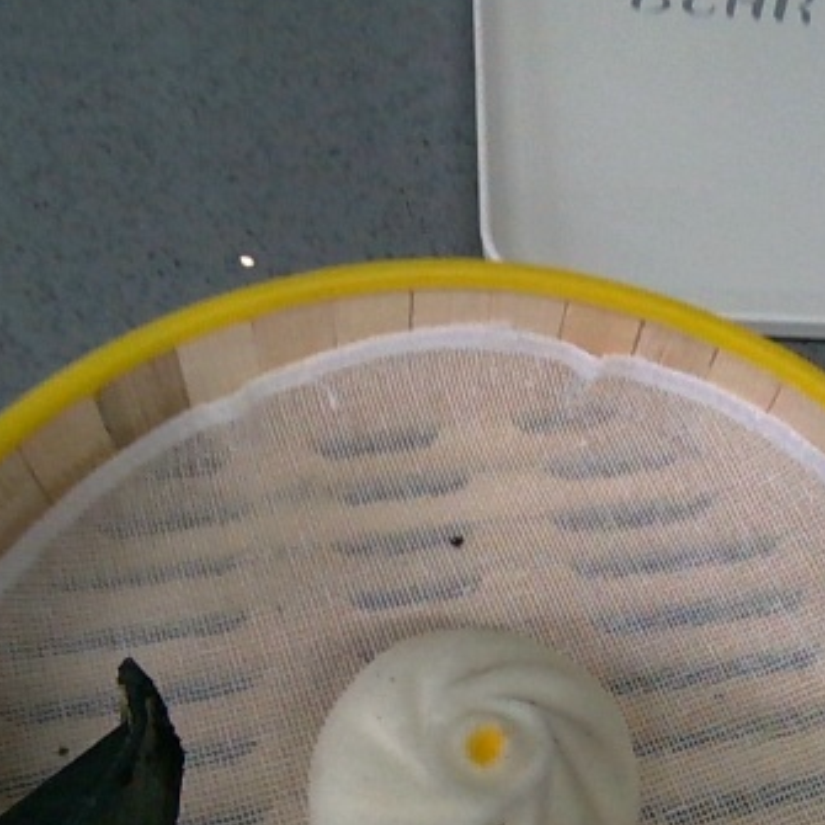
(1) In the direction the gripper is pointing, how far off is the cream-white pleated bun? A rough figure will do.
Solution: Approximately 4 cm.
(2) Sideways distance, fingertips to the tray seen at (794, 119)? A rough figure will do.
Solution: Around 10 cm right.
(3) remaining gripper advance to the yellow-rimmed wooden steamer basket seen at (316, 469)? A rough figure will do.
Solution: That'd be 12 cm.
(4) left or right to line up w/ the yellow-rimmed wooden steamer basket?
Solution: Looks like left.
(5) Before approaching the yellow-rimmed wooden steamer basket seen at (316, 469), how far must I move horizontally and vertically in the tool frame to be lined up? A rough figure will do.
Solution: Move the gripper 5 cm left and 3 cm down.
